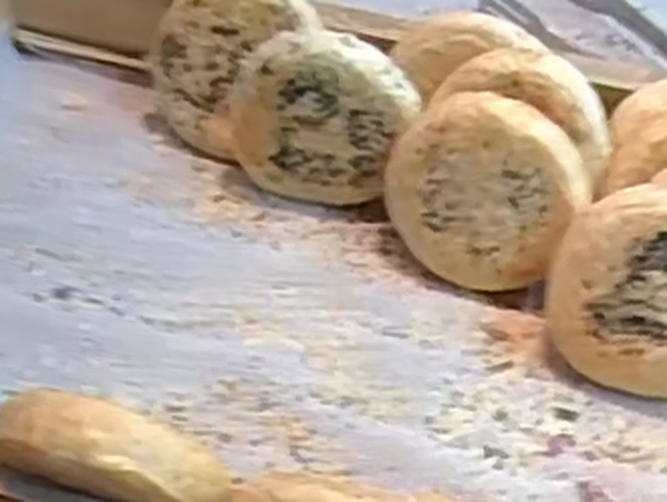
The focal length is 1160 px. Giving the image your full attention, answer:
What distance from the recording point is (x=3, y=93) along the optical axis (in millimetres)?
840

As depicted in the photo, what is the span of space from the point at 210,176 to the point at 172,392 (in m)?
0.188

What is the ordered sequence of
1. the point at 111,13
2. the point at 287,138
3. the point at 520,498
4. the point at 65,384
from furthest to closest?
the point at 111,13 > the point at 287,138 > the point at 65,384 > the point at 520,498

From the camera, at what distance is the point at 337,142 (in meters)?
0.730

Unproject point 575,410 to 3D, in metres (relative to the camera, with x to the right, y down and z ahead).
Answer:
(0.135, 0.089, 0.641)

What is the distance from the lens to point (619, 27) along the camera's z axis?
2.966 feet

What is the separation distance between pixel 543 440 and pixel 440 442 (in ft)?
0.185

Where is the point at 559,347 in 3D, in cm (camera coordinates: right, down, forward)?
(12.6, 5.4, 64.3)

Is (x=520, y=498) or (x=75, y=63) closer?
(x=520, y=498)

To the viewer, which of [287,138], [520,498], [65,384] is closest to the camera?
[520,498]

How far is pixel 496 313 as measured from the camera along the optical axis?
69.1cm

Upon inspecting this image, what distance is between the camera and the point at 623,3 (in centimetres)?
91.4

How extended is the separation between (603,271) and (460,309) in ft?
0.333

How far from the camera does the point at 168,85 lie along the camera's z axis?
81.8 centimetres

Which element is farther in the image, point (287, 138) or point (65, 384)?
point (287, 138)

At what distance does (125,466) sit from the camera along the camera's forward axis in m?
0.495

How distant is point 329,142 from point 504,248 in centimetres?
13.4

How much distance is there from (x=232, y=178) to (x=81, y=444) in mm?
330

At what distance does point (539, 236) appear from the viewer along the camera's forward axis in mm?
672

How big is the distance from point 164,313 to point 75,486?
0.697 feet

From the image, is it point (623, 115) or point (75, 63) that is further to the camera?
point (75, 63)

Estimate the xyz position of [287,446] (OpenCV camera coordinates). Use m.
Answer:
(-0.025, 0.106, 0.628)

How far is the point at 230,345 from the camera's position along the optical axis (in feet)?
2.242
